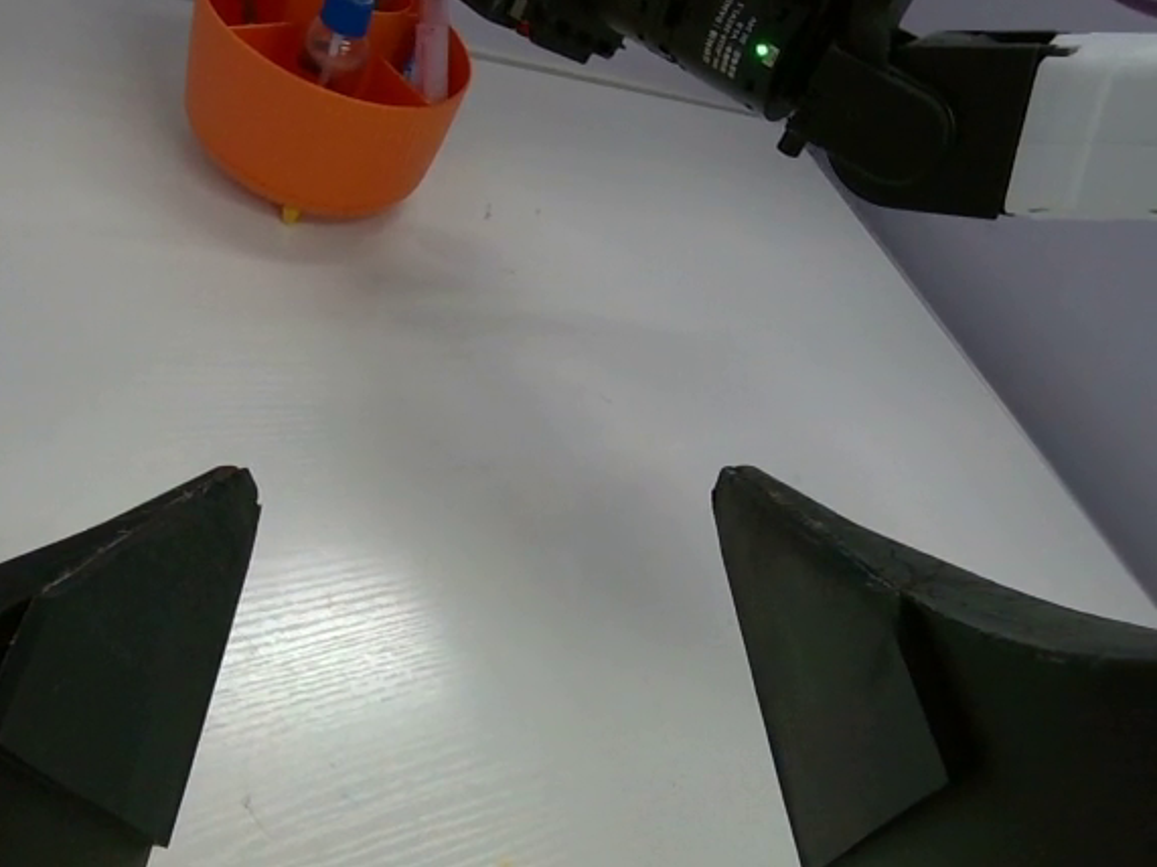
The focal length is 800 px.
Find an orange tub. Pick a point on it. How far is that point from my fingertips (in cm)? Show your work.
Where the fingertips would meet: at (483, 482), depth ~ 14.9 cm
Orange tub: at (327, 152), depth ~ 40.7 cm
Ahead = object depth - fingertip depth = 40.7 - 14.9 = 25.8 cm
Right of the fingertips ~ -9.1 cm
Down from the fingertips ~ -14.2 cm
Distance = sqrt(ahead**2 + right**2 + down**2) = sqrt(25.8**2 + (-9.1)**2 + (-14.2)**2) = 30.8 cm
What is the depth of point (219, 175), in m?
0.449
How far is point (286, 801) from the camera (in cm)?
27.8
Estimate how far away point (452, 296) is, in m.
0.473
